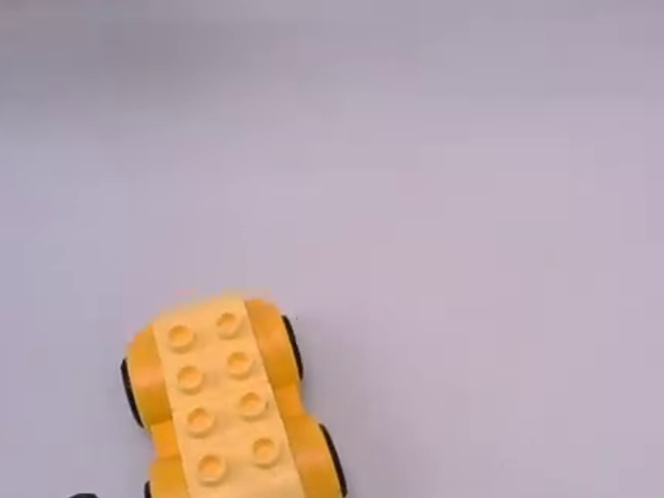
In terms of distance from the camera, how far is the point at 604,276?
0.906 ft

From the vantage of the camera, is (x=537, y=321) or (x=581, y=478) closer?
(x=581, y=478)

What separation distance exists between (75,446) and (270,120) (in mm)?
193

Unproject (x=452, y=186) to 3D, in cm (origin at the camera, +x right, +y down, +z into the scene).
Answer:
(6.2, -3.2, 31.2)

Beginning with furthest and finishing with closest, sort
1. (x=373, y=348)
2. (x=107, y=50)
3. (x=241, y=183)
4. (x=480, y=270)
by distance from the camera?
(x=107, y=50)
(x=241, y=183)
(x=480, y=270)
(x=373, y=348)

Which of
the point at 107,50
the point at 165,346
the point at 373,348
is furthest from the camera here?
the point at 107,50

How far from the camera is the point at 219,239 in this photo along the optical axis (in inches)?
11.38

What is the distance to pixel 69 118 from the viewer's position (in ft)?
1.119

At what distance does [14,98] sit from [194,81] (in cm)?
9.4

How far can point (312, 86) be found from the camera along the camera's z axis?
14.29 inches

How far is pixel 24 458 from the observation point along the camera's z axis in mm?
224

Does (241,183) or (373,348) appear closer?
(373,348)

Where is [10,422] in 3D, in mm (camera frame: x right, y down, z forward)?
(-119, 65, 233)

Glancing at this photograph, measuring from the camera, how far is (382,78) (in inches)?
14.53

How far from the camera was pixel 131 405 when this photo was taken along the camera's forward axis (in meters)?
0.221

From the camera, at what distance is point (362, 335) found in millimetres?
256

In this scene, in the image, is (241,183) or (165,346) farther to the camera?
(241,183)

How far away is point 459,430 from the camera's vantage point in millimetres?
228

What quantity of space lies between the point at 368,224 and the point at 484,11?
0.213 meters

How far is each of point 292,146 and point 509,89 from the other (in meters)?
0.139

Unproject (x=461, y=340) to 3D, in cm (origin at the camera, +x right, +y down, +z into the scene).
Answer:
(5.5, 3.9, 25.4)

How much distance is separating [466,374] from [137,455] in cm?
13.0

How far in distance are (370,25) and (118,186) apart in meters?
0.195
